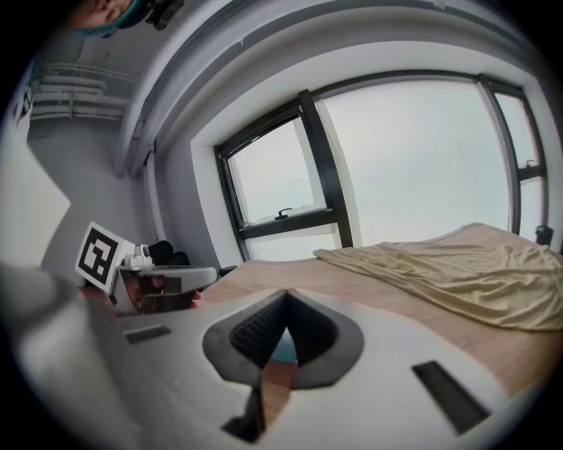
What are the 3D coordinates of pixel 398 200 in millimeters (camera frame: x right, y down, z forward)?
(765, -145, 728)

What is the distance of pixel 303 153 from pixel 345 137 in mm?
323

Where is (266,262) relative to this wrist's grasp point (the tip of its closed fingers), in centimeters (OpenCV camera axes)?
(-10.2, 18.7, 66.5)

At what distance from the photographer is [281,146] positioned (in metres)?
0.968

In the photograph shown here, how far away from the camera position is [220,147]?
1142mm

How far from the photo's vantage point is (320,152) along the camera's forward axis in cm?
77.9

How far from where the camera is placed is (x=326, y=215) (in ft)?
2.896

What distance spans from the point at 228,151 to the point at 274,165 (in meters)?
0.500

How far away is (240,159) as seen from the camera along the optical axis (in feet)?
3.772

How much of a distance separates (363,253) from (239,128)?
51.65 inches

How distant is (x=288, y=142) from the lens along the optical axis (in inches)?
37.05

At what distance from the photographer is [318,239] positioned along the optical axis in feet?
3.247

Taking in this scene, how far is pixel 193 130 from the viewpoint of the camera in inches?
33.95

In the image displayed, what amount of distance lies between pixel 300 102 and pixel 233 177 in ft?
2.828

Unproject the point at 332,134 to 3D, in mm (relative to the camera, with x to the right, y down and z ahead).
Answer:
(339, -618, 798)

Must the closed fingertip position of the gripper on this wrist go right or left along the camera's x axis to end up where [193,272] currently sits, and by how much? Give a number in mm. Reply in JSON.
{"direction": "left", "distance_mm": 103}

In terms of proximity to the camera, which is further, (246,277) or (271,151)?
(271,151)

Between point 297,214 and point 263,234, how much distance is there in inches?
13.92

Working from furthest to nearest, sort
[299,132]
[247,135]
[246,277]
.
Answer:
[247,135]
[299,132]
[246,277]

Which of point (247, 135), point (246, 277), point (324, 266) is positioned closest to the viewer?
point (324, 266)

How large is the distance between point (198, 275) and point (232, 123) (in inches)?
47.31

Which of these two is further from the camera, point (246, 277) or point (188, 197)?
point (188, 197)

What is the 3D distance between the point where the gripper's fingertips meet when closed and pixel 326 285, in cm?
37.3

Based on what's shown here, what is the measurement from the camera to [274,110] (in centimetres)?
86.3

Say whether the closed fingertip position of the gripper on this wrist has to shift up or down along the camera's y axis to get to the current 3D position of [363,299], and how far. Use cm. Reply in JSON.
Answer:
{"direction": "down", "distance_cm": 15.2}

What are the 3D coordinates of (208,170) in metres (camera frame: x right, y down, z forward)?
(-0.680, -0.472, 1.059)

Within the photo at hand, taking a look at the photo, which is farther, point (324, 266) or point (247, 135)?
point (247, 135)
